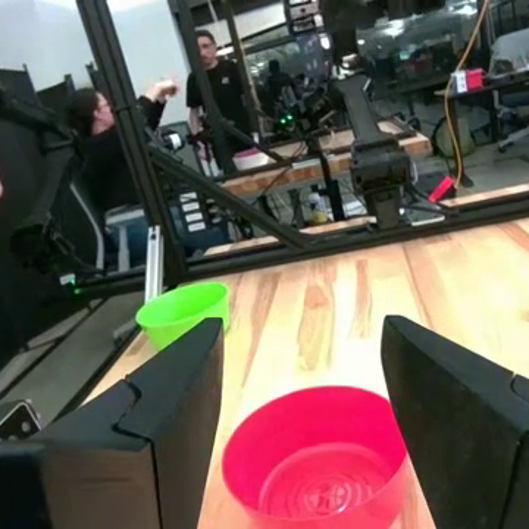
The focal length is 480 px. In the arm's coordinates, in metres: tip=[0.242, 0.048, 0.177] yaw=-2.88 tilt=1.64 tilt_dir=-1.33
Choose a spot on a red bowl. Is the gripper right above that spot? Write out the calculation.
Red bowl: pixel (316, 468)
Going straight down, the gripper lands: below the image
Offset right in the image ≈ -0.030 m
Offset up in the image ≈ 0.189 m
Image right, in the arm's axes = (cos(yaw), sin(yaw)) = (cos(-2.88), sin(-2.88)) = (-0.966, -0.259)
Image up, in the arm's axes = (-sin(yaw), cos(yaw)) = (0.259, -0.966)
Move = offset right · image right + offset up · image up = -0.030 · (-0.966, -0.259) + 0.189 · (0.259, -0.966) = (0.078, -0.175) m
Target = tip + move = (0.242, 0.048) + (0.078, -0.175) = (0.320, -0.127) m
Length of the move = √(0.078² + (-0.175)²) = 0.192 m
Lined up (within 0.02 m)? 0.192 ≥ 0.02, so no
